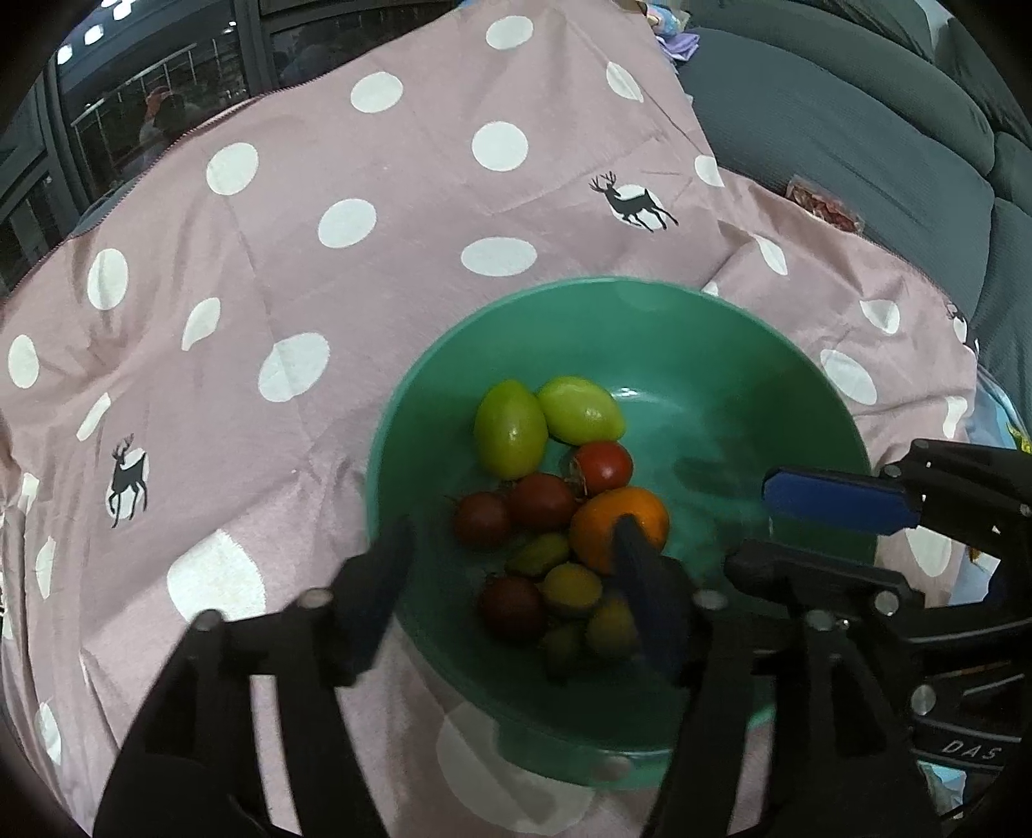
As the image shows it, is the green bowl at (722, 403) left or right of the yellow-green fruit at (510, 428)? right
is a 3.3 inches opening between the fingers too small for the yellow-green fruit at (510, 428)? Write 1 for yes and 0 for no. 0
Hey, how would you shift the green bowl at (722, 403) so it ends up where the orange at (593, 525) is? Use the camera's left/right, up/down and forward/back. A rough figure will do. 3 inches left, 2 inches down and 2 inches back
